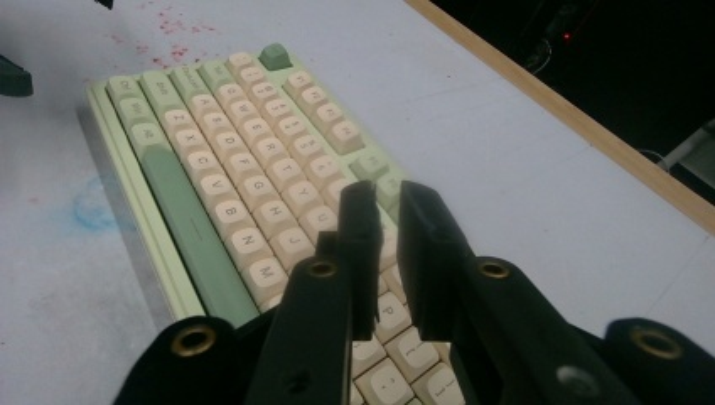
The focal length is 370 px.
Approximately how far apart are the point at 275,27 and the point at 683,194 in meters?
0.440

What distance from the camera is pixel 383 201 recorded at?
20.2 centimetres

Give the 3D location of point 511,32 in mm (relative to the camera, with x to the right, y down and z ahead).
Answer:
(667, -729, 1568)

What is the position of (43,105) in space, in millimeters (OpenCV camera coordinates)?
(-202, -62, 234)

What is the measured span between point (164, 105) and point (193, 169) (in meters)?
0.056

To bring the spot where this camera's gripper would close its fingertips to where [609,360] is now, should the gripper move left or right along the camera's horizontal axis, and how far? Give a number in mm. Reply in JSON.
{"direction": "right", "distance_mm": 31}

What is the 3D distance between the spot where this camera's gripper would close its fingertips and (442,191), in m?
0.166

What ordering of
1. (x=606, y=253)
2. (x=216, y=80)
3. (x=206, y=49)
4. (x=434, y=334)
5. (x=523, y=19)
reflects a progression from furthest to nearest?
(x=523, y=19) > (x=206, y=49) > (x=606, y=253) > (x=216, y=80) > (x=434, y=334)

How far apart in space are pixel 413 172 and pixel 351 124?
0.070m

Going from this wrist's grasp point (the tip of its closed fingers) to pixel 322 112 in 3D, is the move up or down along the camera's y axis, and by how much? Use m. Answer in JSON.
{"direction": "up", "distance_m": 0.064}

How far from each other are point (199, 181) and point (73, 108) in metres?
0.125

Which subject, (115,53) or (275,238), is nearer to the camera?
(275,238)

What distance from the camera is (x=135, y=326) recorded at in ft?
0.536

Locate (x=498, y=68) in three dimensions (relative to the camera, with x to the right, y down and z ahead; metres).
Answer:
(0.176, -0.167, 0.455)

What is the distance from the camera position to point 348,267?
0.074 metres

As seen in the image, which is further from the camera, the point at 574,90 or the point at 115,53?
the point at 574,90

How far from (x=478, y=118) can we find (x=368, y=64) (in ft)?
0.391

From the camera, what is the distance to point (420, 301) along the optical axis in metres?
0.081

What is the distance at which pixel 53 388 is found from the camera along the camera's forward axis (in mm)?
142

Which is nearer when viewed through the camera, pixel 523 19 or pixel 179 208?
pixel 179 208

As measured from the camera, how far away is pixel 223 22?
349 mm

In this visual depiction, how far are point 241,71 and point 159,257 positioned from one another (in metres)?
0.140

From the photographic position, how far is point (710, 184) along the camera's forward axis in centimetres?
124.7

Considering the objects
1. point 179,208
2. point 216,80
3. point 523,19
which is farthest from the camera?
point 523,19

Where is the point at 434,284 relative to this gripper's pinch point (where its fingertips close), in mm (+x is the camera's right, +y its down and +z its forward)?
(8, 11, -34)

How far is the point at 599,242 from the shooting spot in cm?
27.2

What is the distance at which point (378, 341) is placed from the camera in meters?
0.155
